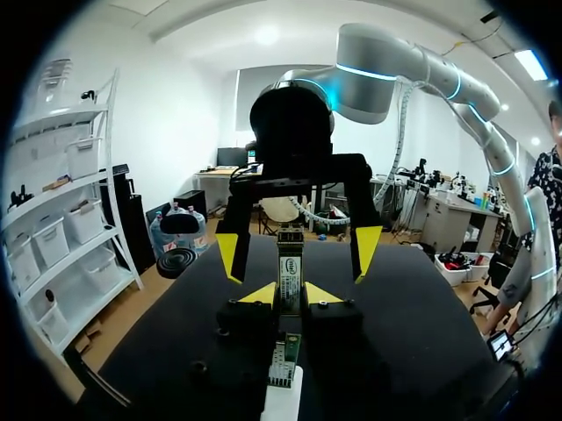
Is the point at (372, 305) or the point at (272, 93) the nearer one?
The point at (272, 93)

I'd like to know which is nearer the camera: the point at (151, 219) or the point at (226, 279).
The point at (226, 279)

Quick one: depth of the point at (158, 231)?
Roughly 149 cm

Quick one: depth of the point at (414, 129)?
Roughly 223 cm

Depth of the point at (426, 157) from the viewer?
Roughly 229 cm

